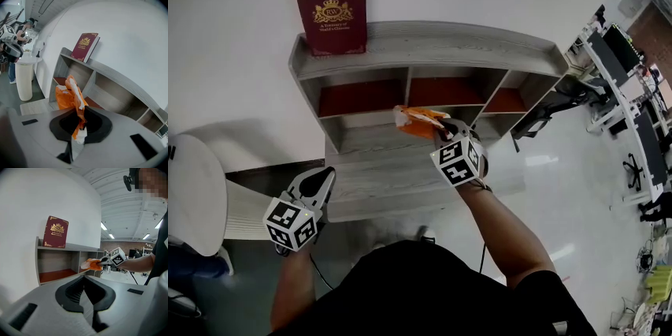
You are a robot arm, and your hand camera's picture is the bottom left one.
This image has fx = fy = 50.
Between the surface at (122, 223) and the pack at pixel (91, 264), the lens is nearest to the pack at pixel (91, 264).
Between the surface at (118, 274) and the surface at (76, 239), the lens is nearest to the surface at (76, 239).
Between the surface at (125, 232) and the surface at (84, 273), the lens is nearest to the surface at (84, 273).
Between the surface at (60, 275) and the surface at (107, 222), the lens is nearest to the surface at (60, 275).
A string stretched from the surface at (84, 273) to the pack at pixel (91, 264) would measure 0.4 m.
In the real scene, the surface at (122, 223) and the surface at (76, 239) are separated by 3.1 m, point to point.
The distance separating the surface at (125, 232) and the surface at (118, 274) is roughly 3.1 m.
